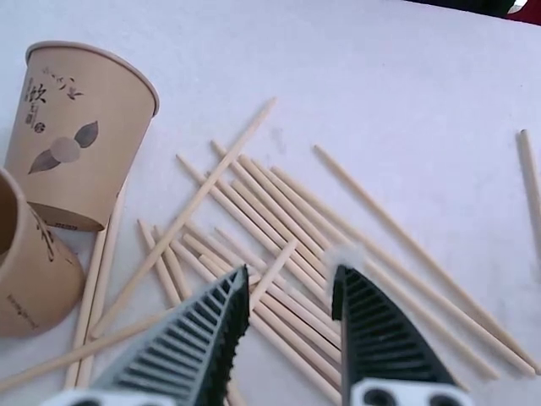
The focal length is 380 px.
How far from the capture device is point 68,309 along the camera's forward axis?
0.173 metres

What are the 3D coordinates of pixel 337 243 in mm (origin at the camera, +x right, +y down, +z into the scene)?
(41, 24, 214)

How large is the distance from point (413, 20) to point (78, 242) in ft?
0.864

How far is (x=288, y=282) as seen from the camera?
0.658 ft

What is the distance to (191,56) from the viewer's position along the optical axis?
0.813 ft

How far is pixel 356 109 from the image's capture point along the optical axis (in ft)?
0.813

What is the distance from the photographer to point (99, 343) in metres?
0.173

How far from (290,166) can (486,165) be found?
125 mm

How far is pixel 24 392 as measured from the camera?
0.552ft

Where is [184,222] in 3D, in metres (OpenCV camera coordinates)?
(-0.042, 0.013, 0.204)

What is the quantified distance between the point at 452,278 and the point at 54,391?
0.205 metres

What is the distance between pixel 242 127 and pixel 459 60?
162 mm

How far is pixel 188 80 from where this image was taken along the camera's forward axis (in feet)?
0.792

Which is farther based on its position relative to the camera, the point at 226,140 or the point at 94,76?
the point at 226,140

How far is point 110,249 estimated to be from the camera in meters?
0.193

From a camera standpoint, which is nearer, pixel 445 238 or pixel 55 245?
pixel 55 245

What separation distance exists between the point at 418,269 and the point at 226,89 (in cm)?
15.7

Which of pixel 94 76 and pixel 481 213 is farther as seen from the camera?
pixel 481 213

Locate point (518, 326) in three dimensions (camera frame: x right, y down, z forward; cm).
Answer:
(14.0, 7.0, 21.1)

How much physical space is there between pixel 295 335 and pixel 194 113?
139 mm

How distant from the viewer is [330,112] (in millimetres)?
245
